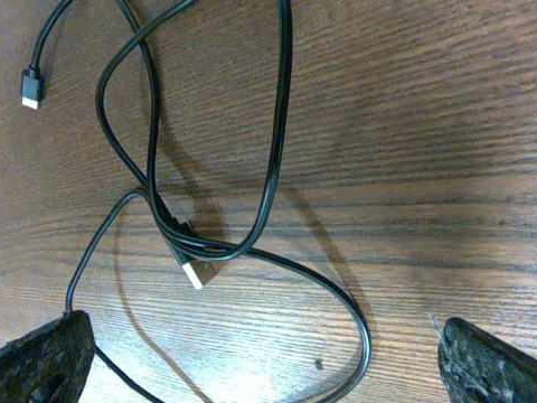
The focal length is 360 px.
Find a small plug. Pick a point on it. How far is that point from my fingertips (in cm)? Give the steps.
Where the fingertips would meet: pixel (269, 333), depth ≈ 9.5 cm
Small plug: pixel (33, 82), depth ≈ 20.0 cm
Forward = object depth - fingertip depth = 20.0 - 9.5 = 10.5 cm
Right of the fingertips ≈ -13.2 cm
Down from the fingertips ≈ -10.0 cm
Total distance = sqrt(forward^2 + right^2 + down^2) = sqrt(10.5^2 + (-13.2)^2 + (-10.0)^2) = 19.6 cm
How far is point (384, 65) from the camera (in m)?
0.11
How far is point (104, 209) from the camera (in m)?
0.20
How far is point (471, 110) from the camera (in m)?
0.10
